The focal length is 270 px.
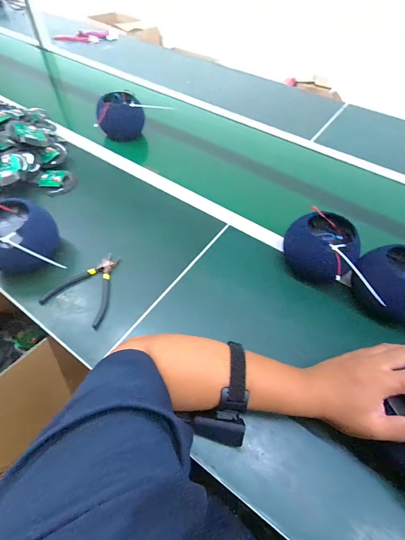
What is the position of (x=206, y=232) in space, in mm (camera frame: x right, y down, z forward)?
(9, -86, 614)

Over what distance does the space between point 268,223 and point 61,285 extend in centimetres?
73.3

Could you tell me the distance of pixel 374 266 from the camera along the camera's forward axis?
0.50 meters

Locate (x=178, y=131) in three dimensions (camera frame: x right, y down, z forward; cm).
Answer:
(-9.1, -53.0, 102.7)

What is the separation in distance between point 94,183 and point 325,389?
2.204ft

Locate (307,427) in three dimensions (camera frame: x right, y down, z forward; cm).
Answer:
(15.0, 22.6, 38.4)

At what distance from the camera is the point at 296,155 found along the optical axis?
0.90 meters

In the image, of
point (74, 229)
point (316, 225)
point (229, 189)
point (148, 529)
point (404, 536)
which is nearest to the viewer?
point (148, 529)

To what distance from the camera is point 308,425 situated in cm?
38.5

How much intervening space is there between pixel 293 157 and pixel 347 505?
0.88 m

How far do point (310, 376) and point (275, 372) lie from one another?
45 mm

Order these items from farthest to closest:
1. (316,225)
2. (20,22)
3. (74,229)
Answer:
(20,22) > (74,229) > (316,225)

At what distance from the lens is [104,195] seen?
678mm

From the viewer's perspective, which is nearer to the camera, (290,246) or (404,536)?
(404,536)

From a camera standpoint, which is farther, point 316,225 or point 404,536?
point 316,225

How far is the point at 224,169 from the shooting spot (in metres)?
1.01

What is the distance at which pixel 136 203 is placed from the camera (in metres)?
0.67

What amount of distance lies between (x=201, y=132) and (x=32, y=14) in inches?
36.24

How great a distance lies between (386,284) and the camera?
0.49 m

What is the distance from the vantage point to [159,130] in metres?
1.04

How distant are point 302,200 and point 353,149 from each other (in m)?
0.75

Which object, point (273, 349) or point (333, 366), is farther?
point (273, 349)

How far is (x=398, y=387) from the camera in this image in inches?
11.71
